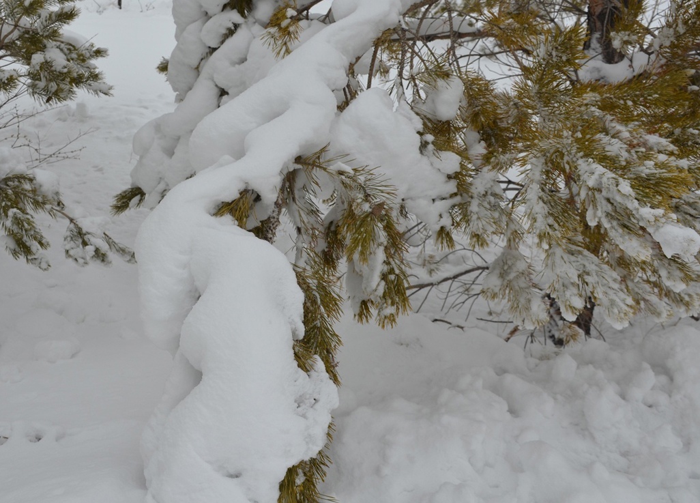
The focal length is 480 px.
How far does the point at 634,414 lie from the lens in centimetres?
211

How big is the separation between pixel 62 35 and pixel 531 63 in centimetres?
313

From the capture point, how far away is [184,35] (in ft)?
9.16

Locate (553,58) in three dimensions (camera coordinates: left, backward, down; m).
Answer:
(-0.68, -1.60, -0.64)

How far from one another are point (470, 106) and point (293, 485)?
58.1 inches

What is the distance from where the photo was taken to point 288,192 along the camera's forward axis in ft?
5.69

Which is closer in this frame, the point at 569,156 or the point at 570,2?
the point at 569,156

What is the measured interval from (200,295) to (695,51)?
2317 millimetres

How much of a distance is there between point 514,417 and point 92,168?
548 cm

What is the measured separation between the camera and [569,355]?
256 centimetres

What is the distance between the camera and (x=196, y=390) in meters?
1.17

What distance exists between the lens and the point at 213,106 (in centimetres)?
277

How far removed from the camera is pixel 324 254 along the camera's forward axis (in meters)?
1.95

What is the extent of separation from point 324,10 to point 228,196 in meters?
12.4

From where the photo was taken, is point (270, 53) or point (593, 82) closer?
point (593, 82)

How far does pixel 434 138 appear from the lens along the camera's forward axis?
5.87 ft

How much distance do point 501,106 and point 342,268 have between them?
2930 mm

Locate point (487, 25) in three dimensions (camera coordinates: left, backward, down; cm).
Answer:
(-60, -211, -99)

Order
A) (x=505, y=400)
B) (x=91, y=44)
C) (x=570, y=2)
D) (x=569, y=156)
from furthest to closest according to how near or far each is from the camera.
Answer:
(x=91, y=44), (x=570, y=2), (x=505, y=400), (x=569, y=156)

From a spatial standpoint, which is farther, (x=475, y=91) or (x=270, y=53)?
(x=270, y=53)

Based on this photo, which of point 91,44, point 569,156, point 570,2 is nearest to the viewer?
point 569,156

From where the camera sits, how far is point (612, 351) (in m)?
2.54

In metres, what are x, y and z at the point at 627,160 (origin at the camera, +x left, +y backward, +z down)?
(-0.80, -1.38, -0.26)
